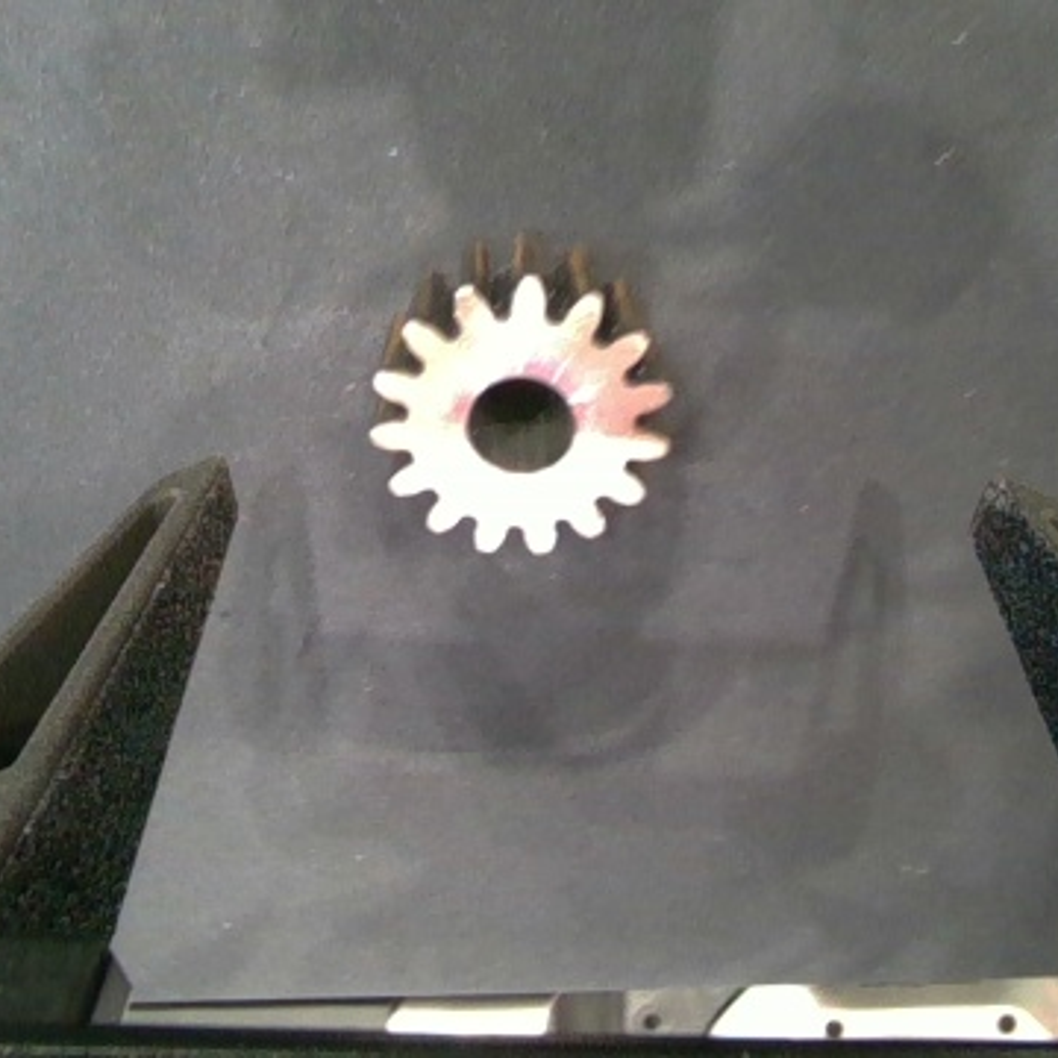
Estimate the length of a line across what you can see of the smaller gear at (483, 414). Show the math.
True span ≈ 3.8 cm
Edge pixels: (394, 452), (648, 345)
Apparent span = √((648 − 394)² + (452 − 345)²) = 276 px
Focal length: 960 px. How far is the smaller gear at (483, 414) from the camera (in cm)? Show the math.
Depth = focal length × true span / apparent span = 960 × 3.8 / 276 = 13.2 cm
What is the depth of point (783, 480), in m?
0.167
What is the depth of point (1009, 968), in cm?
24.2
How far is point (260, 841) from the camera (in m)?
0.211
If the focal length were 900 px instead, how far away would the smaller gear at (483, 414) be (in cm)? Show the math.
Depth = focal length × true span / apparent span = 900 × 3.8 / 276 = 12.4 cm
